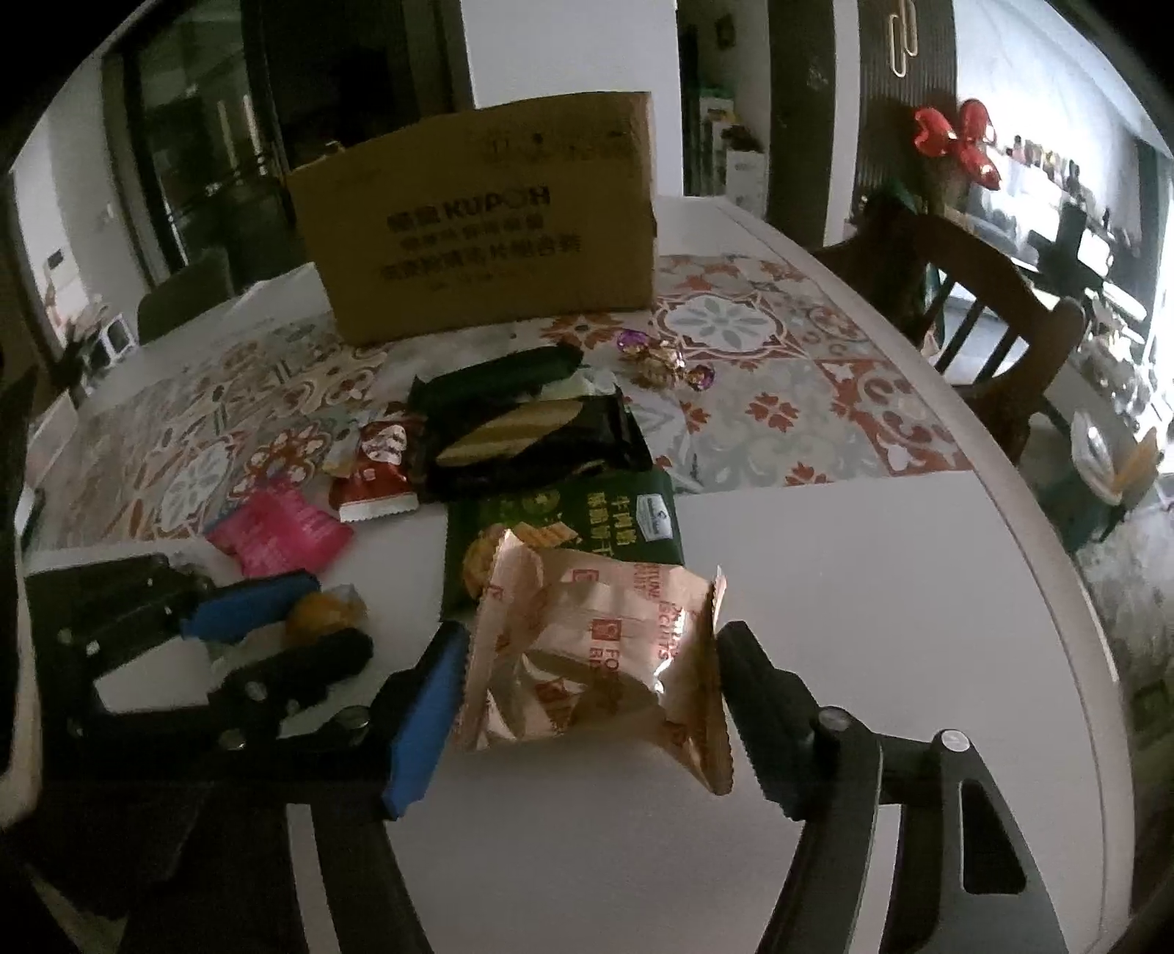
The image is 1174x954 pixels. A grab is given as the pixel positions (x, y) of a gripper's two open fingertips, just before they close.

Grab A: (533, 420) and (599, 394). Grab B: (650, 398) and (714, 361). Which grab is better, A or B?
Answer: B

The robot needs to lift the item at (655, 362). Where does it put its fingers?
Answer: [[610, 390], [698, 356]]

